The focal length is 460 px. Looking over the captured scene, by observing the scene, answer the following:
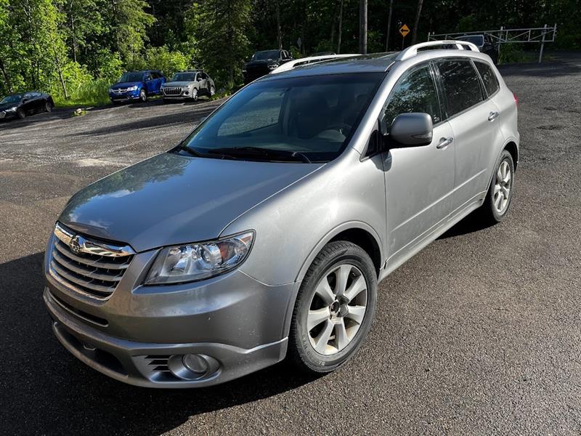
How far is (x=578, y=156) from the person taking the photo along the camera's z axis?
7453 mm

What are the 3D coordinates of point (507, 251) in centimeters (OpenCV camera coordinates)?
(204, 31, 432)

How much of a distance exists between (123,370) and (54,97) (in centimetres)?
3464

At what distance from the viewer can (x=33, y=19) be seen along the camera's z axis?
1157 inches

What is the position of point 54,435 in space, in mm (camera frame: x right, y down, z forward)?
(-1218, 1120, 2365)

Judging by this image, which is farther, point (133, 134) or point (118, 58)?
point (118, 58)

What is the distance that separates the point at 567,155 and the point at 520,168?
118cm

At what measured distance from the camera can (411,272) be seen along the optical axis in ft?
13.1

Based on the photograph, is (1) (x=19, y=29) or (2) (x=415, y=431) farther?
(1) (x=19, y=29)

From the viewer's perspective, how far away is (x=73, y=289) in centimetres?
244

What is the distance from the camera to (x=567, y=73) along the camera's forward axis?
1650 centimetres

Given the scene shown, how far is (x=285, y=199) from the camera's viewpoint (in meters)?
2.43

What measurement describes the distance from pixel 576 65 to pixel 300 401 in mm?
21056

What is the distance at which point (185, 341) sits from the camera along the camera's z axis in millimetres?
2182

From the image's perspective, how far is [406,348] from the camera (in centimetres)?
296

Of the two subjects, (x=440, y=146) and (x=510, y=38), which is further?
(x=510, y=38)

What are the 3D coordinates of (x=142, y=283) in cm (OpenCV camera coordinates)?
(-70, 31, 219)

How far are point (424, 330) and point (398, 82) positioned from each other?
1.76 meters

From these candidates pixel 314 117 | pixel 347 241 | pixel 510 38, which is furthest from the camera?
pixel 510 38

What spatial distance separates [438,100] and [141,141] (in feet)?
34.1

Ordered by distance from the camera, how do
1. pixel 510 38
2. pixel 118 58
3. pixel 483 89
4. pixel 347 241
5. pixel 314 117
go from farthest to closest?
pixel 118 58, pixel 510 38, pixel 483 89, pixel 314 117, pixel 347 241

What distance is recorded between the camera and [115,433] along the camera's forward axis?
2.36 m

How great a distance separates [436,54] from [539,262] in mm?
2035
